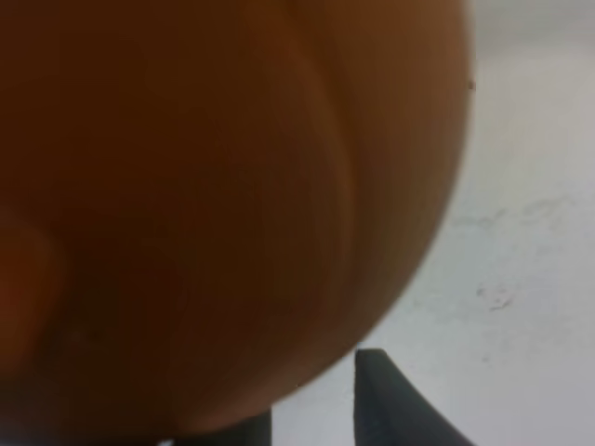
Depth estimate for pixel 444,331, please.
16.3cm
Guess how far pixel 536,147 is from the lens.
12.4cm
Range to pixel 533,186?
13.1cm
Could you estimate how far pixel 480,35 is from the camera?
10.7cm
